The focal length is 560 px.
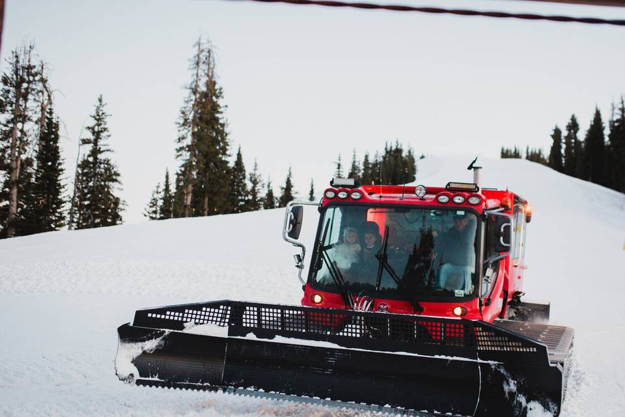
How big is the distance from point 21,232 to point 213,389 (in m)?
39.7

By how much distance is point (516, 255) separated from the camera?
7.87 metres

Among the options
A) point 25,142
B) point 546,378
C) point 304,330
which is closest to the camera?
point 546,378

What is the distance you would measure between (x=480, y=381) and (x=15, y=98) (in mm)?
34042

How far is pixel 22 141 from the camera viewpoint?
31.8 metres

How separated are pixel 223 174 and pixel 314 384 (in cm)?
4655

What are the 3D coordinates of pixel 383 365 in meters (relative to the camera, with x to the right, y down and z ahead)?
(0.59, 1.32, 4.72)

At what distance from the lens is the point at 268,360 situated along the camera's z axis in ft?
16.4

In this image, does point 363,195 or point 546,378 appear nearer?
point 546,378

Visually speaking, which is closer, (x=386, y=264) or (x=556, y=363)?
(x=556, y=363)

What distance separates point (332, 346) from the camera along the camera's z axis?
486 centimetres

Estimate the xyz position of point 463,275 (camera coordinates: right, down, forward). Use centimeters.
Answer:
(149, 67, 555)

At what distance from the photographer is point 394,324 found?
4.92 m

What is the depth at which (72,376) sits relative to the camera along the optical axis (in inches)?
241

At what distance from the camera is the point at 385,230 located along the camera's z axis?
19.0 ft

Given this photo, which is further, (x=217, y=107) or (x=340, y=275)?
(x=217, y=107)

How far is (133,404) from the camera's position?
206 inches

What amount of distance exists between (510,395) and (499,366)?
0.23m

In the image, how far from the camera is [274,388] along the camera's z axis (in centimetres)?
493

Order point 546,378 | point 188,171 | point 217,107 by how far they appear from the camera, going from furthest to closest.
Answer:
point 217,107, point 188,171, point 546,378

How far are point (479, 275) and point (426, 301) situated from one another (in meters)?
0.59

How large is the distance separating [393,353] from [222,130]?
148ft

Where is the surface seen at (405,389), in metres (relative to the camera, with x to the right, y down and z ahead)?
(0.77, 1.49, 4.63)
